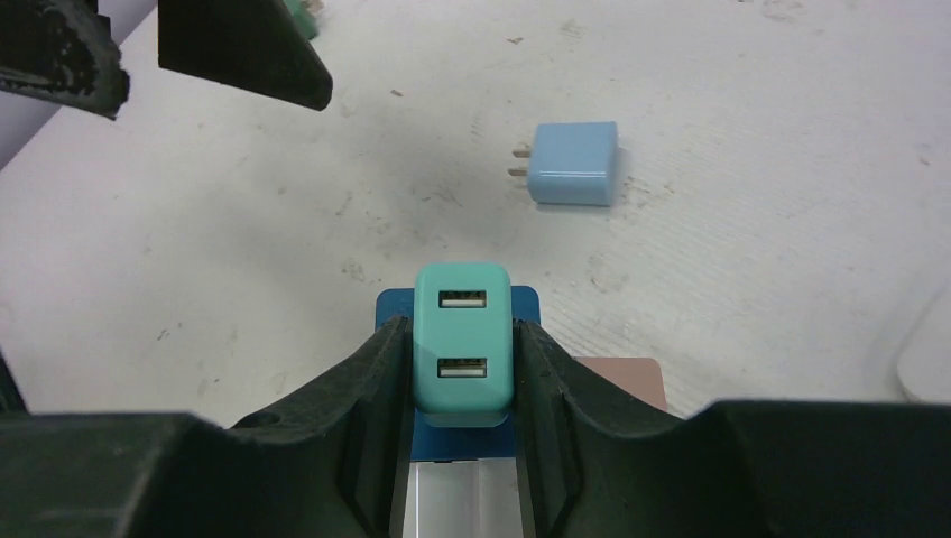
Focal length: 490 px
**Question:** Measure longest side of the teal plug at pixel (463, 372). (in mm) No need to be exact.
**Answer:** Approximately 42 mm.

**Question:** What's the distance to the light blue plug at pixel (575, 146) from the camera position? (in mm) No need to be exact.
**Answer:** Approximately 256 mm.

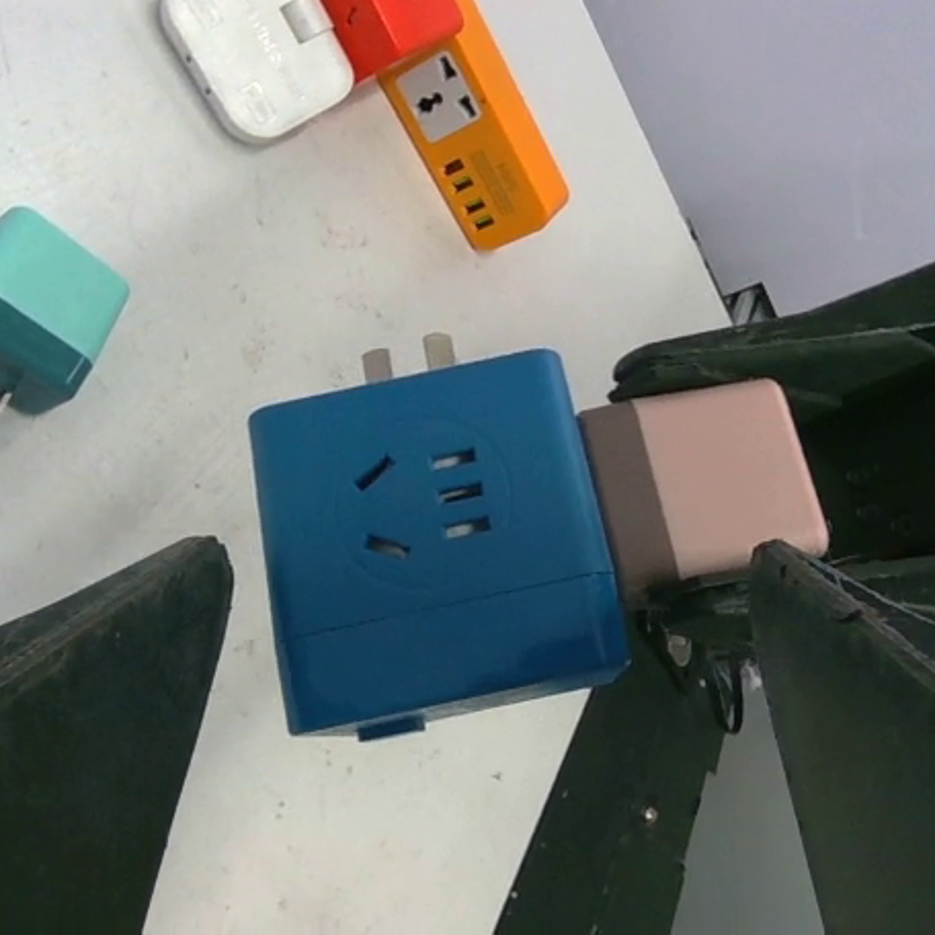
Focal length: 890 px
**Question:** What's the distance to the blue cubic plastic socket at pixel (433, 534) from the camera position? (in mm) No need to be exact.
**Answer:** Approximately 153 mm.

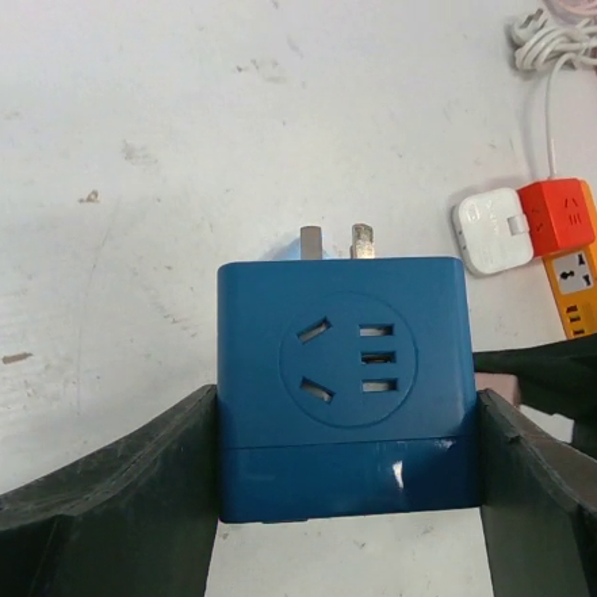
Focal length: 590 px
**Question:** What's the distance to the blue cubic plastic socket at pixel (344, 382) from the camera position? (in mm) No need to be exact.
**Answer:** Approximately 129 mm.

